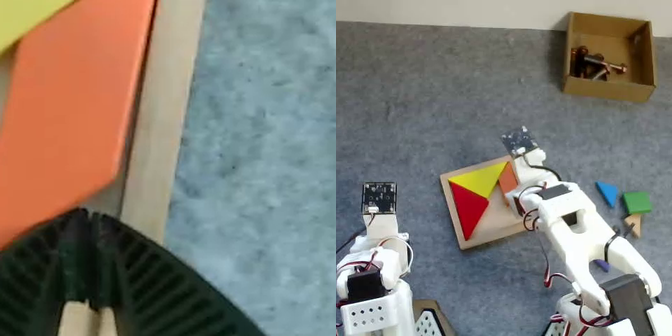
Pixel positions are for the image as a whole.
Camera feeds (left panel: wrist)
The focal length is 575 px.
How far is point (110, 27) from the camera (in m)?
0.118
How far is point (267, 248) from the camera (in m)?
0.129
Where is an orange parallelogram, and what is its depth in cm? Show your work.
Location: (72, 118)
Endpoints: (7, 98), (128, 125)
Span in pixels = √((128 − 7)² + (125 − 98)²) = 124 px
True span ≈ 2.5 cm
Depth = focal length × true span ÷ span in pixels = 575 × 2.5 ÷ 124 = 11.6 cm
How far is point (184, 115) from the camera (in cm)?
12.1
